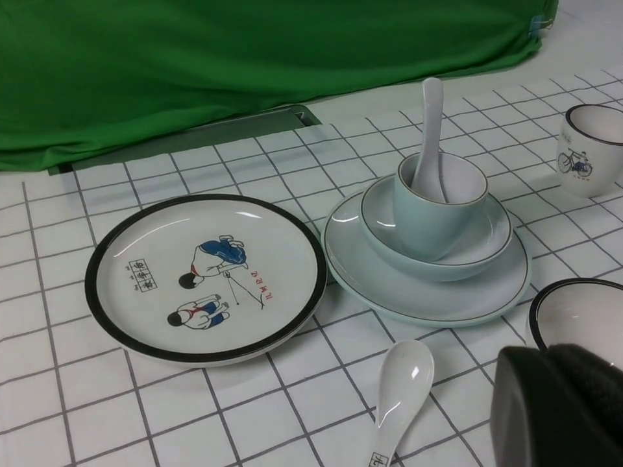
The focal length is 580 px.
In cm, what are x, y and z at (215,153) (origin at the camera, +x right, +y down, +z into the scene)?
(-10.3, -8.5, 62.6)

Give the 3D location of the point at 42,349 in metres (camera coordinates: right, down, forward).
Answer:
(-0.195, 0.084, 0.429)

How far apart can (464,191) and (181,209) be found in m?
0.248

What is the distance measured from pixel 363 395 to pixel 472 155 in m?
0.346

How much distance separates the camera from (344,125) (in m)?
0.689

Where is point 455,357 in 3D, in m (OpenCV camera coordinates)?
(0.109, 0.093, 0.441)

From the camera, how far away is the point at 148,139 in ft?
2.086

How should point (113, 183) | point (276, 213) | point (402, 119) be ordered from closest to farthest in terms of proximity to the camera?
point (276, 213) < point (113, 183) < point (402, 119)

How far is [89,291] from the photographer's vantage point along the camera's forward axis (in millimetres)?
443

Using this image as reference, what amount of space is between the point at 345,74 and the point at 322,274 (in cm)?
35.6

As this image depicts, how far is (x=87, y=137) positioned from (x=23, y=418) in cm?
31.5

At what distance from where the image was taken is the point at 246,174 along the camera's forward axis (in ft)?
1.976

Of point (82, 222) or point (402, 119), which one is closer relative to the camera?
point (82, 222)

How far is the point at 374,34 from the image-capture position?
0.722 m

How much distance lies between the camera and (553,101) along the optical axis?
0.763 metres

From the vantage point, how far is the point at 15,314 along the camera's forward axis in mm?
452

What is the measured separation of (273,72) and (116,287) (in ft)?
1.095

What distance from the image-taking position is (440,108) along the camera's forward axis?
1.520ft

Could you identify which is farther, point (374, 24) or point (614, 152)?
point (374, 24)

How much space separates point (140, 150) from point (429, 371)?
0.387 meters

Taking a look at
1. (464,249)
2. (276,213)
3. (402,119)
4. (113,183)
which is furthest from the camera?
(402,119)

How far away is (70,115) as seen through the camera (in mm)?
604

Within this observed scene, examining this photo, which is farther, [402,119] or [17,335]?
[402,119]
